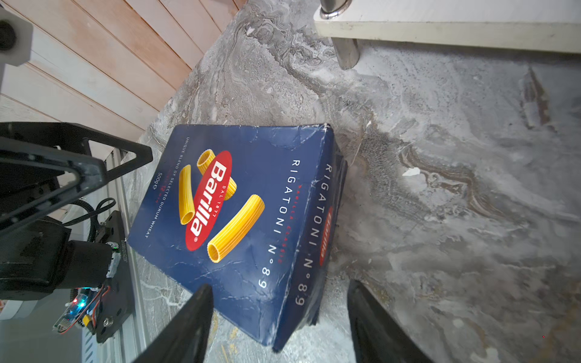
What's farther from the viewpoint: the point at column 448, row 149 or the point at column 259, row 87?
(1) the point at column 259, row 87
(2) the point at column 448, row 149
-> (1) the point at column 259, row 87
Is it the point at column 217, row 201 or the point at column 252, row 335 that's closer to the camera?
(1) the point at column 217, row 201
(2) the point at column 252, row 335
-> (2) the point at column 252, row 335
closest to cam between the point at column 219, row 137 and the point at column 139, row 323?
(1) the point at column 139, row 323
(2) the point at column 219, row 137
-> (2) the point at column 219, row 137
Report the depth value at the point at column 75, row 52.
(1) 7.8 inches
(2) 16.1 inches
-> (2) 16.1 inches
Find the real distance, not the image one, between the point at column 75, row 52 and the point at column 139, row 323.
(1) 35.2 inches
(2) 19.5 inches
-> (2) 19.5 inches
